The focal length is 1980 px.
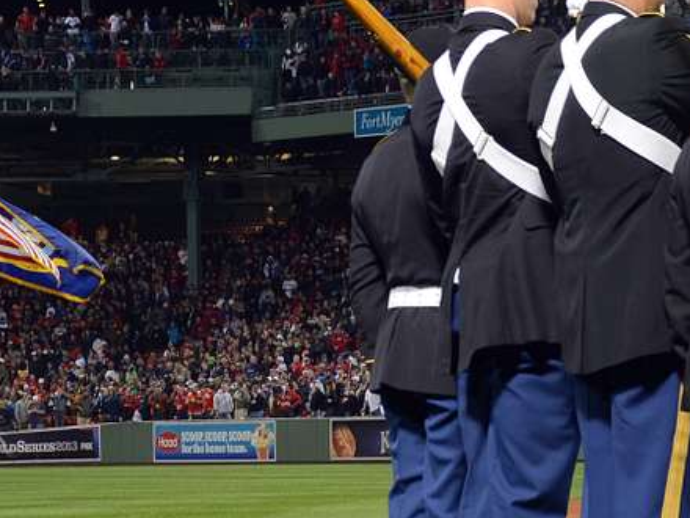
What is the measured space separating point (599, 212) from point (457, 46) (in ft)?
3.05

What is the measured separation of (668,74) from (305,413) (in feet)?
129

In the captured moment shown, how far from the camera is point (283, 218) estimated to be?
60.4 meters

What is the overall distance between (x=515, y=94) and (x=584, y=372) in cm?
104

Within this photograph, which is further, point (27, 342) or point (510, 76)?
point (27, 342)

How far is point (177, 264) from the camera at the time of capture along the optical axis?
185 ft

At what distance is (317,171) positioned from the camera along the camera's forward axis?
59.8 metres

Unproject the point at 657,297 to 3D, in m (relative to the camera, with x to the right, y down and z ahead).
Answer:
(0.96, 0.12, 6.07)

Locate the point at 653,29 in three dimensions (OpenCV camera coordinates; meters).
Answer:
(0.94, -0.70, 6.09)

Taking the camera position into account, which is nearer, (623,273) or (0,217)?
(623,273)

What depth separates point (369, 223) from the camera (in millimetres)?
7540

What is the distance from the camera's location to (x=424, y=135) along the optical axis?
699 centimetres

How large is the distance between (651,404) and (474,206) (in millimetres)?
1043

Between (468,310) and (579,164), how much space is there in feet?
2.26

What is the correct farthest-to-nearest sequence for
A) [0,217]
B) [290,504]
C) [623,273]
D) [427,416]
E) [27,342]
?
[27,342], [0,217], [290,504], [427,416], [623,273]

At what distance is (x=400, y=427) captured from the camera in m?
7.42

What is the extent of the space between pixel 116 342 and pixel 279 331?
4517 millimetres

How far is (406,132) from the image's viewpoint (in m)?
7.38

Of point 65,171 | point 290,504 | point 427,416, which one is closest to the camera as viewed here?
point 427,416

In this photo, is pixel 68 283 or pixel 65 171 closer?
pixel 68 283

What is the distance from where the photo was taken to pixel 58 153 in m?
59.3

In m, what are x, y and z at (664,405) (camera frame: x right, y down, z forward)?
(0.98, 0.45, 6.10)

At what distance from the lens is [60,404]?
152 ft
